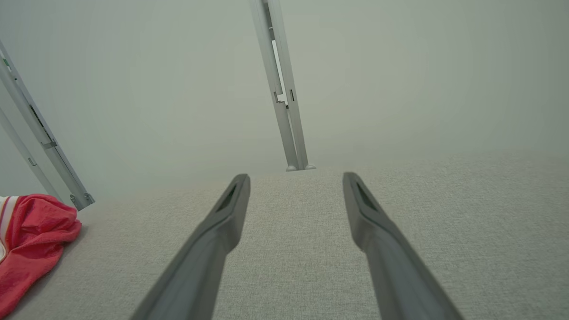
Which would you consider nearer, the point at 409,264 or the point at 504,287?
the point at 409,264

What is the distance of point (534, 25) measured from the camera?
54.6cm

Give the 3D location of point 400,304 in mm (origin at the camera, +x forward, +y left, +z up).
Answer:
(57, -29, -36)

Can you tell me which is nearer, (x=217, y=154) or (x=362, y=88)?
(x=362, y=88)

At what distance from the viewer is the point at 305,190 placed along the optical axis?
41.8 centimetres

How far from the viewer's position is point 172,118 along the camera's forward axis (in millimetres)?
853

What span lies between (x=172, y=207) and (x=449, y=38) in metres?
0.781

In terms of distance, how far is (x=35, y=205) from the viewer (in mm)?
394

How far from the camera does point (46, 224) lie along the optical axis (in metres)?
0.393

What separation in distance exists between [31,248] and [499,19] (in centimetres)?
108.1

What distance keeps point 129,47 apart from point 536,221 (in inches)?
41.60

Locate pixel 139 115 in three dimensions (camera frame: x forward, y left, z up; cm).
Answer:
(87.2, 53.6, 16.6)

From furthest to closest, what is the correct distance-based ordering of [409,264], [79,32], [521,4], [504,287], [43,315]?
[79,32] → [521,4] → [43,315] → [504,287] → [409,264]

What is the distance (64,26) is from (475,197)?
123.2cm

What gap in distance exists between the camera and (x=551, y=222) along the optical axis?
252 millimetres

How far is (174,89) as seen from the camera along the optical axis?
2.639 feet

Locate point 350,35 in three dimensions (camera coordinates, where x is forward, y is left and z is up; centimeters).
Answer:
(63.5, -18.2, 33.7)

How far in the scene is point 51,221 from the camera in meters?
0.397

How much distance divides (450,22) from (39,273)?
0.980 metres

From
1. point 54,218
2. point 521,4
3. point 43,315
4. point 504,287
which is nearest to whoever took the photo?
point 504,287

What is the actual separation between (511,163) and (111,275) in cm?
65.1

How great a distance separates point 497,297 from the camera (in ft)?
0.639
